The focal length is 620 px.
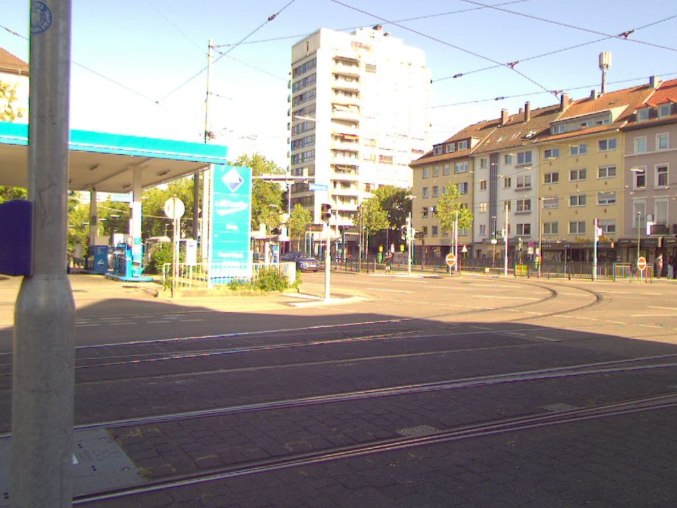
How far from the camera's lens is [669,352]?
8768mm

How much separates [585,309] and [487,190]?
66.7 m

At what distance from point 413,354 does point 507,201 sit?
72.2 metres

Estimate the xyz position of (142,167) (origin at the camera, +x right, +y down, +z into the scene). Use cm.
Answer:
(-892, -376, 2776)

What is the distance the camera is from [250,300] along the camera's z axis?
54.5 feet

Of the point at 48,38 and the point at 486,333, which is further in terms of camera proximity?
the point at 486,333

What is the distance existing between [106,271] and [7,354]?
19900mm

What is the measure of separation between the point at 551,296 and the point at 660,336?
8269 mm

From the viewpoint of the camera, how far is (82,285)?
19145mm

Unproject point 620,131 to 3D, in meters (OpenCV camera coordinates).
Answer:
(28.84, -12.05, 64.63)

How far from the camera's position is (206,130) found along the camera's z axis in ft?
105

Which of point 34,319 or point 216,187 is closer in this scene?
point 34,319

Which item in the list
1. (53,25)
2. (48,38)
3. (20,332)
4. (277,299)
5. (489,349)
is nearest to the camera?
(48,38)

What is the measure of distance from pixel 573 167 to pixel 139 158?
2232 inches

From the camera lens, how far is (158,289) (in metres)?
17.5

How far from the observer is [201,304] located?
15.5m

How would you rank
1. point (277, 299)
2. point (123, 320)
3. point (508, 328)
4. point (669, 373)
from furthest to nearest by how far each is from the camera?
point (277, 299) > point (123, 320) > point (508, 328) > point (669, 373)

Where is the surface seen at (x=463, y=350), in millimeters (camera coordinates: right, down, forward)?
(1661, 1236, 8366)

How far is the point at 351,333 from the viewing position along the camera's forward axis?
32.2 feet

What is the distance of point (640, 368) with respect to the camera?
744 cm

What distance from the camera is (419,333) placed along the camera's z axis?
33.1 feet

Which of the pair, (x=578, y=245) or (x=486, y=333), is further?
(x=578, y=245)

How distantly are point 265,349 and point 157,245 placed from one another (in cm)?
2850
